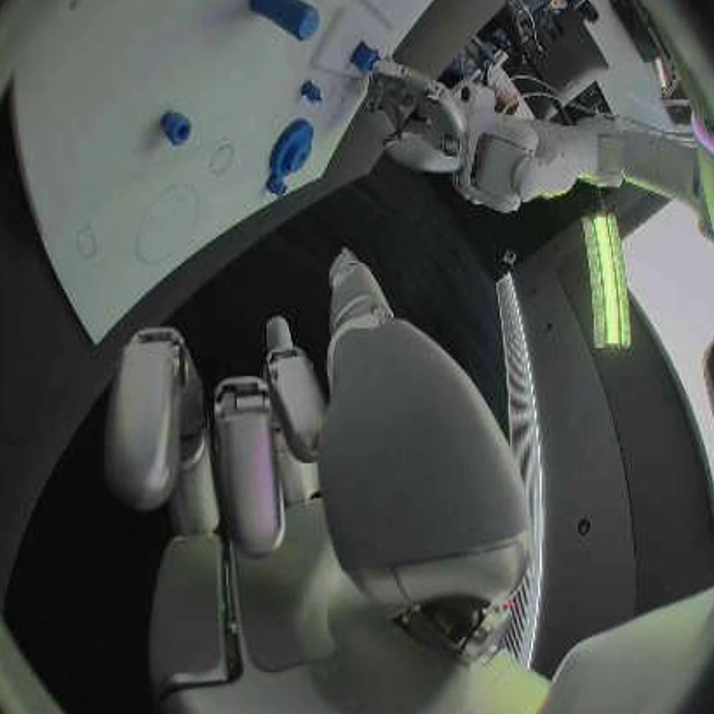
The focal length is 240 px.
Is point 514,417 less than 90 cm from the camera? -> Nope.
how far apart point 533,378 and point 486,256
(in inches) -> Roughly 62.1 in.
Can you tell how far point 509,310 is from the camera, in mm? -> Roughly 2250 mm.
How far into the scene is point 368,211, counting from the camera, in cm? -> Roughly 142.9 cm.
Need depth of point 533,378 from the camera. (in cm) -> Roughly 157.1 cm.
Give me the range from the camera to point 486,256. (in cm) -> Roughly 262.4 cm.
